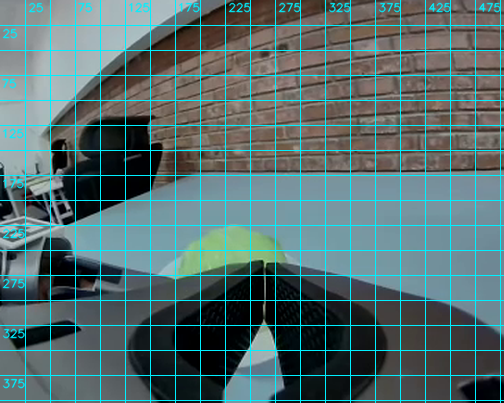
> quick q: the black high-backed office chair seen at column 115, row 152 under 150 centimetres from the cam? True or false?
true
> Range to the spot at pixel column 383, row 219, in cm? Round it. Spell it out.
thirty-four centimetres
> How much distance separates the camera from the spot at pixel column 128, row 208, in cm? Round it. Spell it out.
sixty-one centimetres
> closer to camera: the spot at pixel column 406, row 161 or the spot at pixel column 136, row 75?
the spot at pixel column 406, row 161
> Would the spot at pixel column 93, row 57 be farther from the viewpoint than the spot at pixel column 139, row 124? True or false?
true
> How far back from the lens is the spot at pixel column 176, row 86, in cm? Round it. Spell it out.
eighty-four centimetres
